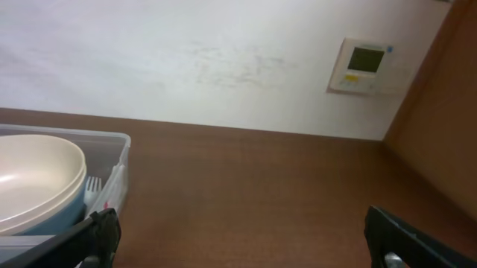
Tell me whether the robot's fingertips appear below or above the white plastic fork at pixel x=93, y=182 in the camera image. below
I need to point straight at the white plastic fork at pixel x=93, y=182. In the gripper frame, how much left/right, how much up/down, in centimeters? left by 22.7; down by 15.7
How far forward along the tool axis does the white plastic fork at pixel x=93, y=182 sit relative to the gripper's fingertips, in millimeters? 238
